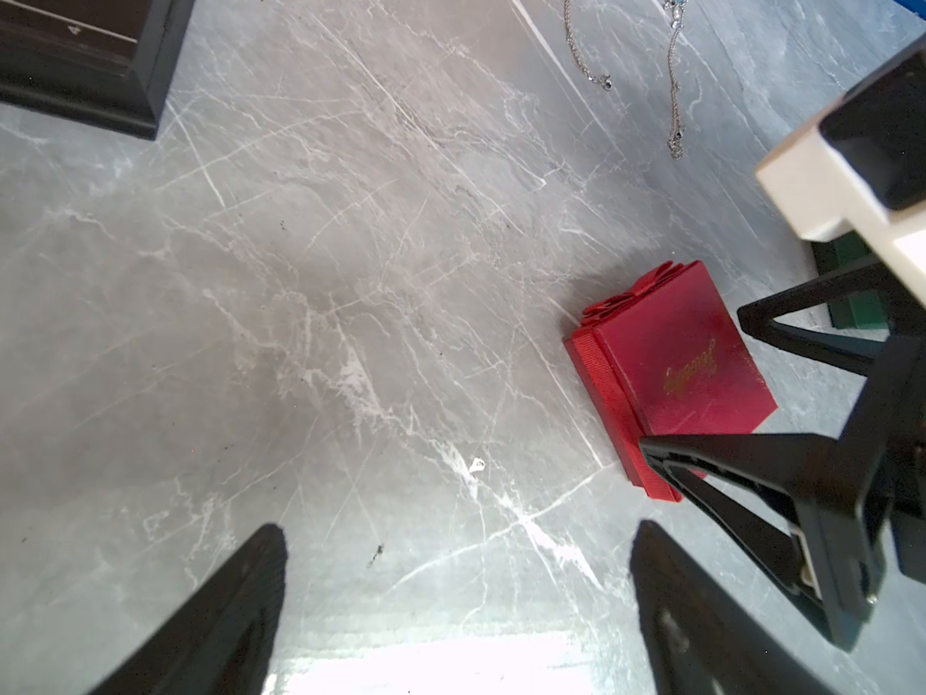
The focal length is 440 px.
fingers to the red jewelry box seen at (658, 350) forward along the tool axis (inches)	5
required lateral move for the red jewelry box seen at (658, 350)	right
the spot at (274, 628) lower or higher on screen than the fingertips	lower
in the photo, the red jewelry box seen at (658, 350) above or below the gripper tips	above
